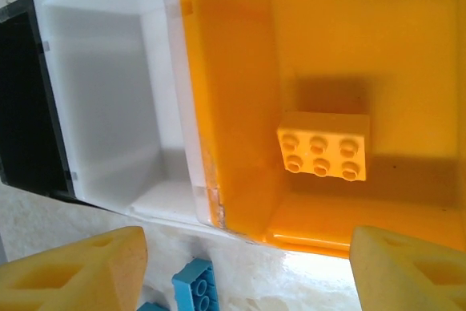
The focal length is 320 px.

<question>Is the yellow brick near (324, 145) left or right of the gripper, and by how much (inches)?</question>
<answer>right by 1.6</answer>
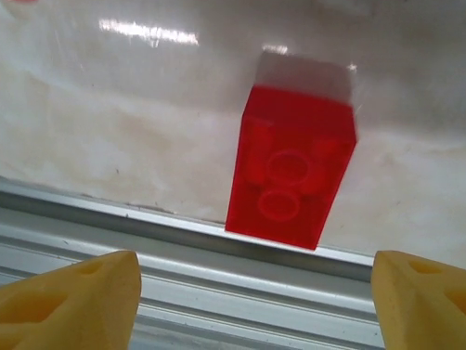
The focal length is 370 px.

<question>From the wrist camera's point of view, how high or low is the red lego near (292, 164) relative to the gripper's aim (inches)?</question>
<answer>up by 0.7</answer>
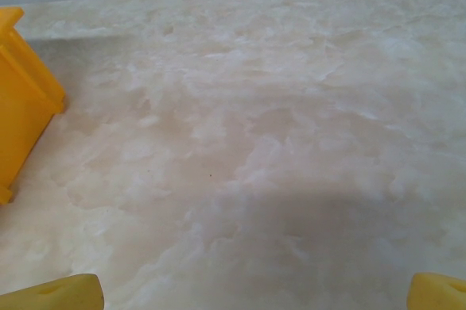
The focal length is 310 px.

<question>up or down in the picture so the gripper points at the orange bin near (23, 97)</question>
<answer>up</answer>
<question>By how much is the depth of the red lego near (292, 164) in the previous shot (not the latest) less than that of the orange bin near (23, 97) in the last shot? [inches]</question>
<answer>5.3</answer>
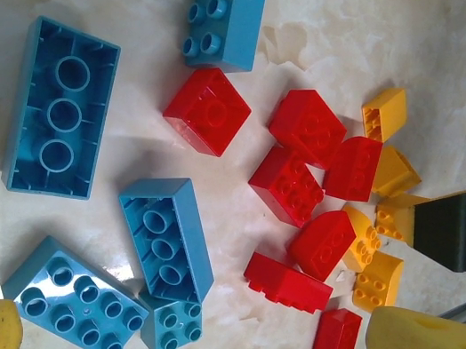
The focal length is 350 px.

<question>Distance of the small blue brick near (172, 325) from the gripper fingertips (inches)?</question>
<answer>4.1</answer>
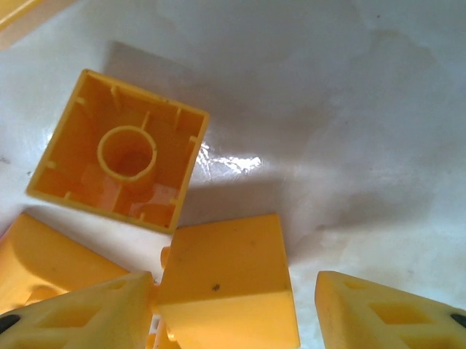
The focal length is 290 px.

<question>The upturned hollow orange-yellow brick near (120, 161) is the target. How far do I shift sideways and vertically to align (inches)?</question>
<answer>left by 1.2 and up by 1.7</answer>
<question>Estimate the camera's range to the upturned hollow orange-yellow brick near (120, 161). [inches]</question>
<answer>3.1</answer>
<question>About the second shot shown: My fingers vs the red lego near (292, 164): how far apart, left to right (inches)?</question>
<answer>right by 0.4</answer>
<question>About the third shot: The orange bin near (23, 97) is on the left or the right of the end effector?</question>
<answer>left</answer>
